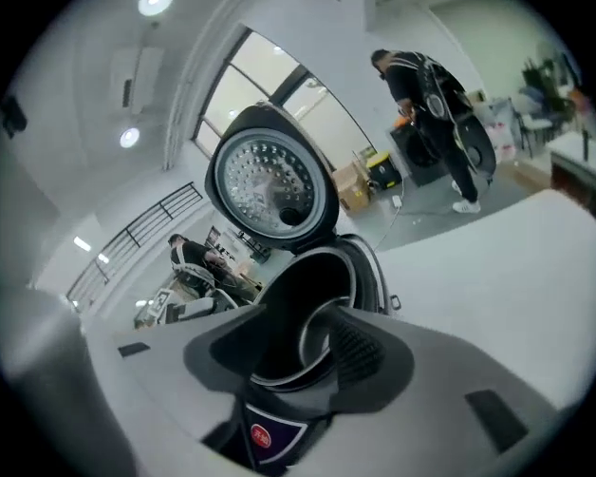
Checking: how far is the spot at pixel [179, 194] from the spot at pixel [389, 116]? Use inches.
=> That's roughly 237.4 in.
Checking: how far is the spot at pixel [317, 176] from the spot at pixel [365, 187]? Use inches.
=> That's roughly 99.5 in.
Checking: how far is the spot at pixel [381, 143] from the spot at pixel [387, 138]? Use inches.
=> That's roughly 5.5 in.
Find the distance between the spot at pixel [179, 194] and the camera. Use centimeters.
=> 398.1 cm.
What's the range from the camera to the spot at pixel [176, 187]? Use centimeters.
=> The camera is 395.7 cm from the spot at pixel [176, 187].
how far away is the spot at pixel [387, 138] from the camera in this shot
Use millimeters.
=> It's roughly 1866 mm from the lens.
